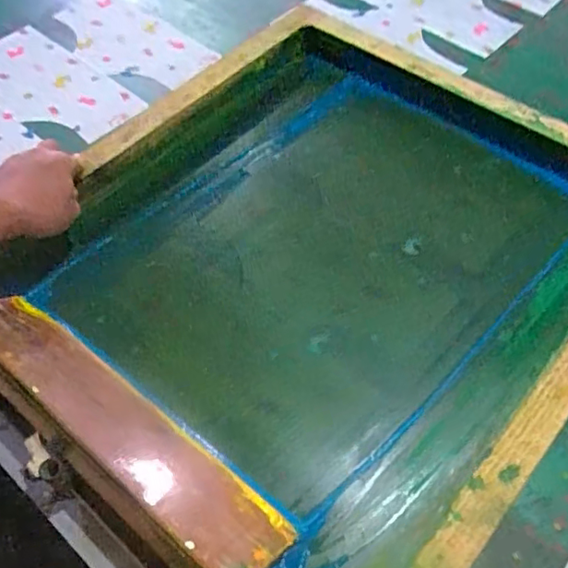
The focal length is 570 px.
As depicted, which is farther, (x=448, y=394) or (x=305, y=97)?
(x=305, y=97)

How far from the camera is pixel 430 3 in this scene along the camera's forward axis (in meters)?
1.098

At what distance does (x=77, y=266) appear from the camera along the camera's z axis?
702mm

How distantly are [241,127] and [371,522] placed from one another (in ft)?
1.865

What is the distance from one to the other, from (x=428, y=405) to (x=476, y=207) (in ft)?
0.939

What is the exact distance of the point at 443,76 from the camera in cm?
84.0

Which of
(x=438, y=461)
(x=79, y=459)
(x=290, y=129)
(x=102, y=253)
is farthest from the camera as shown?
(x=290, y=129)

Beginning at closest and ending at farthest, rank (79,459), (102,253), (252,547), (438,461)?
1. (252,547)
2. (79,459)
3. (438,461)
4. (102,253)

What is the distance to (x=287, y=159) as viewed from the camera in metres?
0.819

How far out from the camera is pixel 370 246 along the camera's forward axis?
2.315ft

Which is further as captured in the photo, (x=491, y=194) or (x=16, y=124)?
(x=16, y=124)

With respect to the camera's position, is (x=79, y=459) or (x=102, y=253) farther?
(x=102, y=253)

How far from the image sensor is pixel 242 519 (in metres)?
0.459

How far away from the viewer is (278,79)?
0.866 meters

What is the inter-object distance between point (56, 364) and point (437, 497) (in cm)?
38.2

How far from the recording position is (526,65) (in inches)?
38.45

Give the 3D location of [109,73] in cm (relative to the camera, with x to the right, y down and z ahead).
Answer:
(-27.9, -33.1, 93.3)

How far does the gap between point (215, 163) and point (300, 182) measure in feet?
0.401

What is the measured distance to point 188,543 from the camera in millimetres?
414

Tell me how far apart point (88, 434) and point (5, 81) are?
2.221 feet

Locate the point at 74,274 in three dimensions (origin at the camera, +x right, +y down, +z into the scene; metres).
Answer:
(-0.258, -0.010, 0.692)

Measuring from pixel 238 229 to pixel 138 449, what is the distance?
1.092 feet

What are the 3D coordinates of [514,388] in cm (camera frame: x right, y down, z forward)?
(23.7, 10.9, 58.3)
